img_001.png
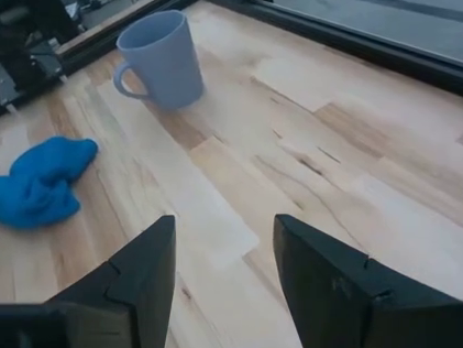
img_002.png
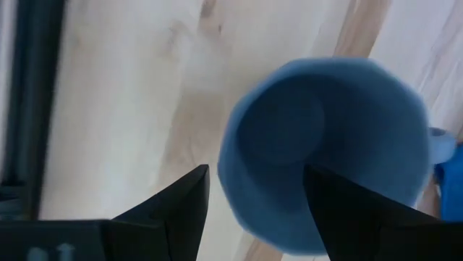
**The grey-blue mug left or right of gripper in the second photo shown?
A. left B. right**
B.

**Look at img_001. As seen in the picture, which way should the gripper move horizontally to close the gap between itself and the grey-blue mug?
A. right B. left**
B.

